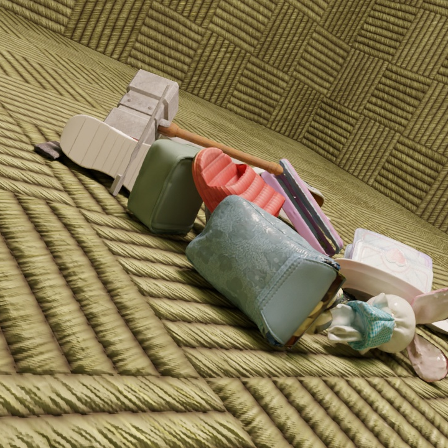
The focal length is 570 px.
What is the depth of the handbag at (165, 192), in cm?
81.1
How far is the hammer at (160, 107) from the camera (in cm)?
103.0
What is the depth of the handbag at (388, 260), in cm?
102.7
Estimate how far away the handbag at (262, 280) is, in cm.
68.7
